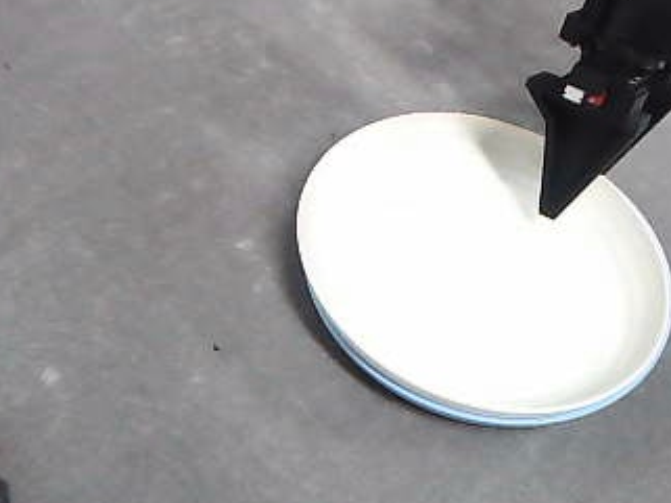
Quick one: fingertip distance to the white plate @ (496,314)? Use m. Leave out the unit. 0.388
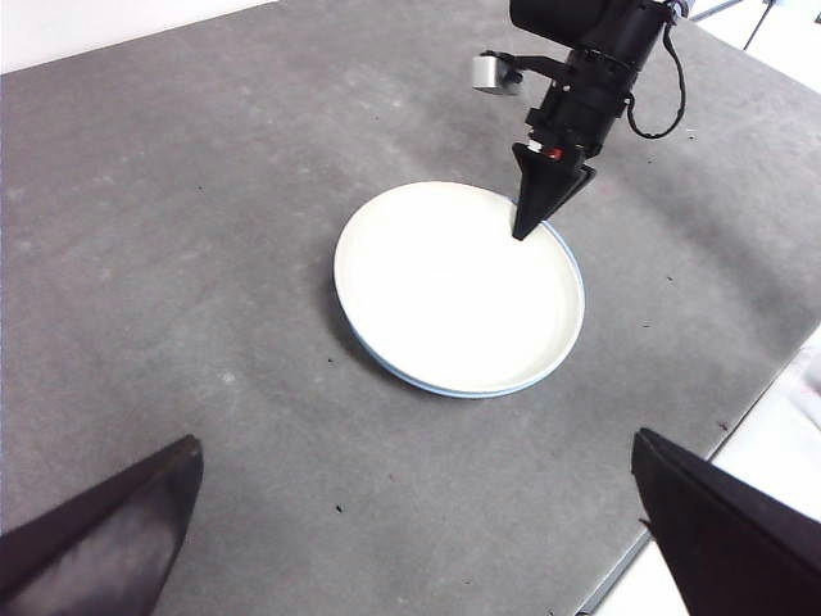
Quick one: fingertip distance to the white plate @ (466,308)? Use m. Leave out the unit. 0.377
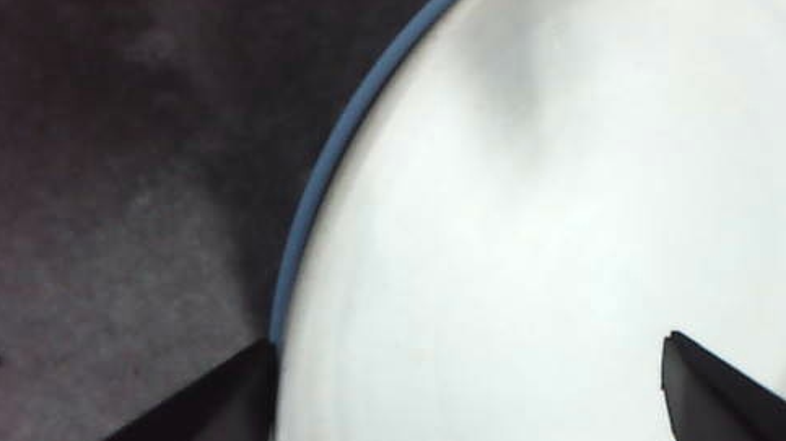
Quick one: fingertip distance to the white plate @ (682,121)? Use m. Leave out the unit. 0.095
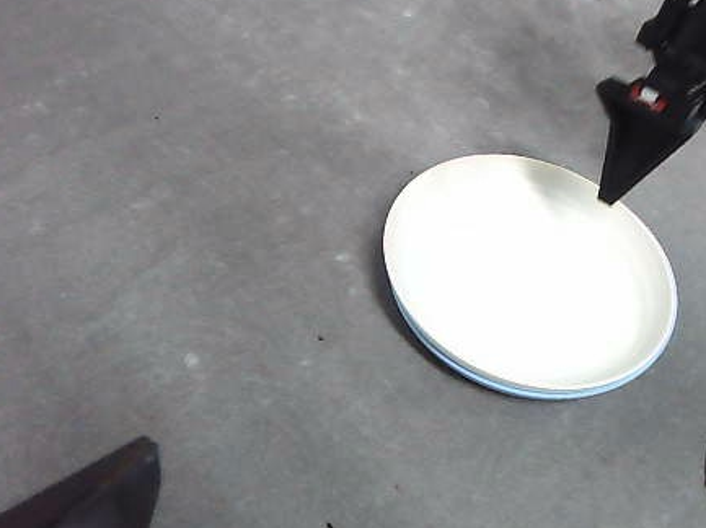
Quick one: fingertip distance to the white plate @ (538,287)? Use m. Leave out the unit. 0.402
